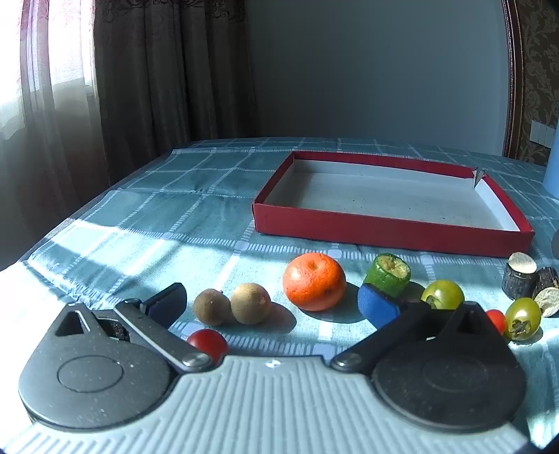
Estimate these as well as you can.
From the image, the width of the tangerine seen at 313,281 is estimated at 0.044 m.
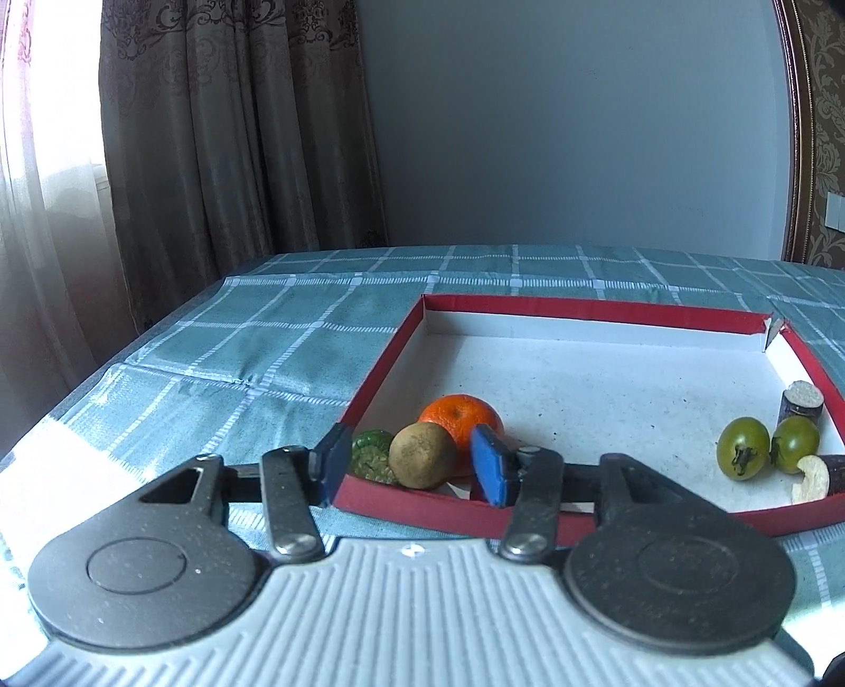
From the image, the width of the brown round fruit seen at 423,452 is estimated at 0.028 m.
